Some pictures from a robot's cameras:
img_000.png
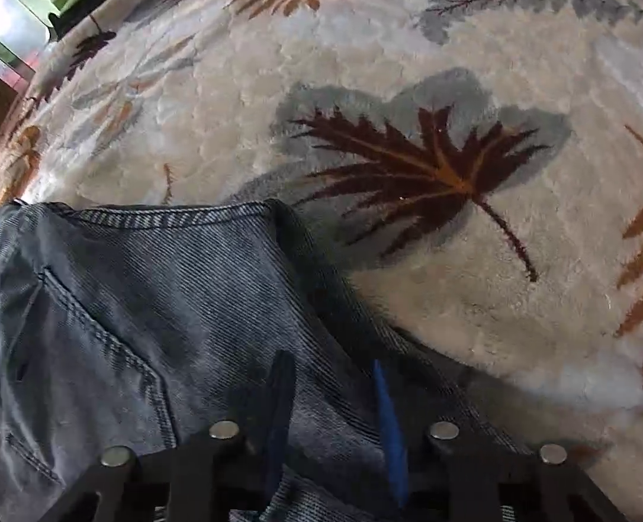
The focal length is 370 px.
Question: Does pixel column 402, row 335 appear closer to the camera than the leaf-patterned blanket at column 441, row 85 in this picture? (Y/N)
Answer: Y

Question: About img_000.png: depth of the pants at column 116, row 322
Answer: 14.1 centimeters

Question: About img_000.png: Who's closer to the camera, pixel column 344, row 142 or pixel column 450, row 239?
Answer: pixel column 450, row 239

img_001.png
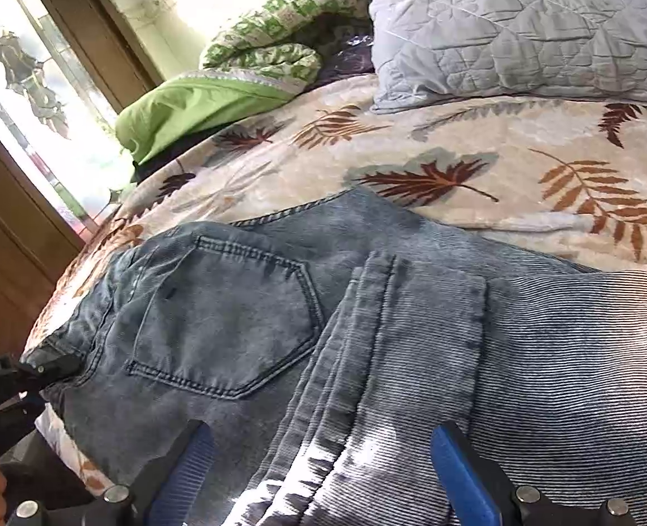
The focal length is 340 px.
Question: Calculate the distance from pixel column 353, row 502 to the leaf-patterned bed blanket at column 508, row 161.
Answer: 30.0 centimeters

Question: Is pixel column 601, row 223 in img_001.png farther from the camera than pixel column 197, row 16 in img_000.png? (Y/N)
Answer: N

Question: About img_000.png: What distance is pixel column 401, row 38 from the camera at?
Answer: 18.7 centimeters

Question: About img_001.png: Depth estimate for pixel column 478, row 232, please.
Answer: 21.9 centimeters

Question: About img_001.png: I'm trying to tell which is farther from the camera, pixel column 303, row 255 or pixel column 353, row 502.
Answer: pixel column 303, row 255

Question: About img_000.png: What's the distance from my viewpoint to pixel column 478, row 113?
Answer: 15.5 centimeters

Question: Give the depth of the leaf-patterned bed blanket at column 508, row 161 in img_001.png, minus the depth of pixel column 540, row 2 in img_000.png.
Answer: 11.0 centimeters

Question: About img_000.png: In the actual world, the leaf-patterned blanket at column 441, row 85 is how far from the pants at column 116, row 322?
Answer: 19.5 centimeters

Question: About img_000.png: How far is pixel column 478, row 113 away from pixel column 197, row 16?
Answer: 27.1 centimeters

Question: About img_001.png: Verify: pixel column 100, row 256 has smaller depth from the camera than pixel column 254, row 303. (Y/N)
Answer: N

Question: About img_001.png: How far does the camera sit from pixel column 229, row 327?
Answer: 20.1 centimeters

